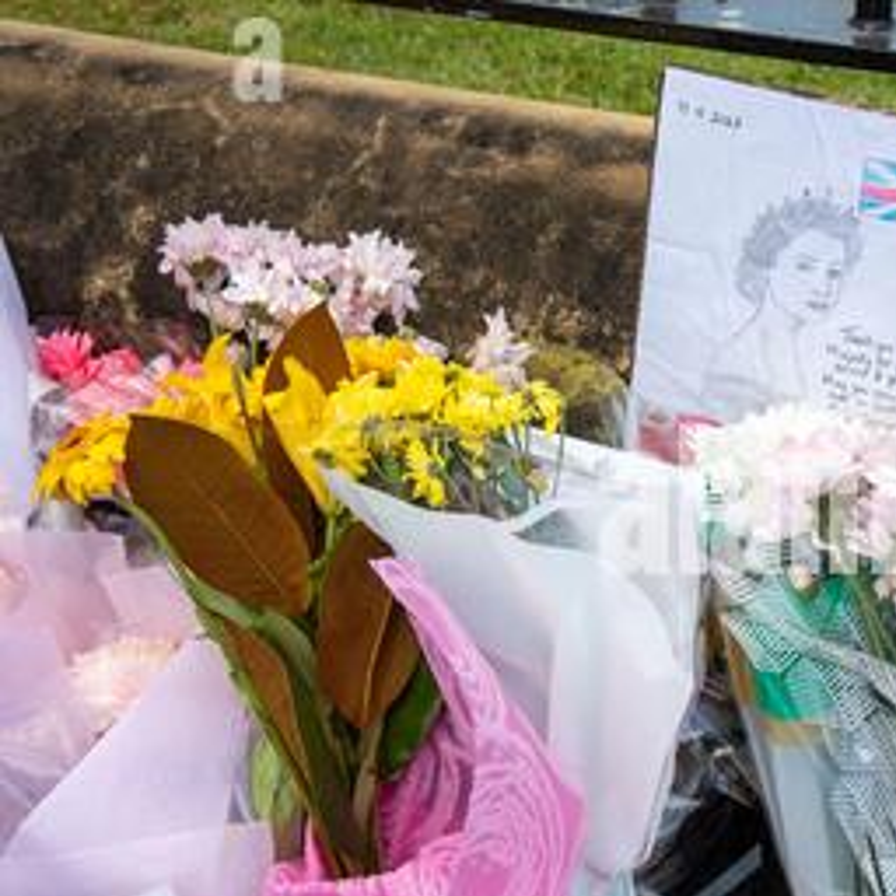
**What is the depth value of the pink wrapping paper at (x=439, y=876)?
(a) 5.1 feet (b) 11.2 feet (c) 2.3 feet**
(a)

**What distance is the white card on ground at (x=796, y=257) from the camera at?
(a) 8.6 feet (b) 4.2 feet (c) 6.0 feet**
(c)

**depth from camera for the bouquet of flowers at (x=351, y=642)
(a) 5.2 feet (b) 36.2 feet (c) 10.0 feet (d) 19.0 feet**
(a)

